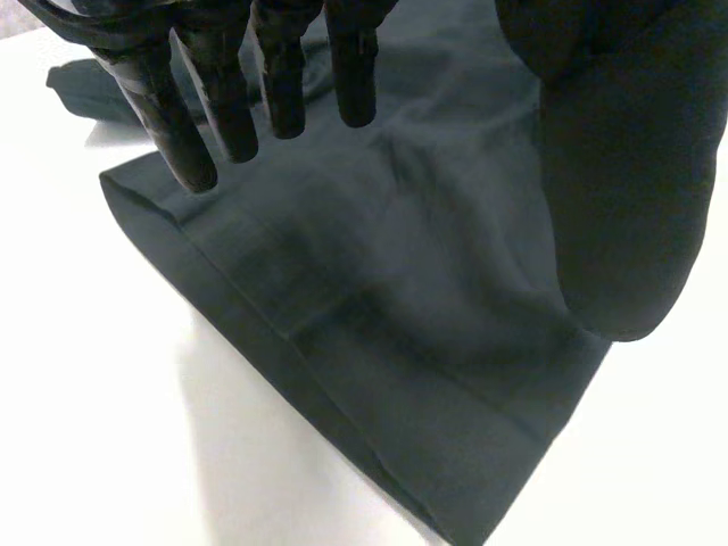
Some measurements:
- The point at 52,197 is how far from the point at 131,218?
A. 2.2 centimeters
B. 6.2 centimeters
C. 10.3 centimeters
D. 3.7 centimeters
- C. 10.3 centimeters
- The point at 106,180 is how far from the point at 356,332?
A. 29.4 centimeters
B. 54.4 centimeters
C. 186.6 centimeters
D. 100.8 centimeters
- A. 29.4 centimeters
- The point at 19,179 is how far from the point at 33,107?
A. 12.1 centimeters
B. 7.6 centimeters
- A. 12.1 centimeters
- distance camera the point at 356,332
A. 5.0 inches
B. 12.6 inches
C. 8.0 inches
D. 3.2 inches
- B. 12.6 inches
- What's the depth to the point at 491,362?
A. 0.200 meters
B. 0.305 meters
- B. 0.305 meters
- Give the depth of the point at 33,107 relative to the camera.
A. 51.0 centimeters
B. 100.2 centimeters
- A. 51.0 centimeters
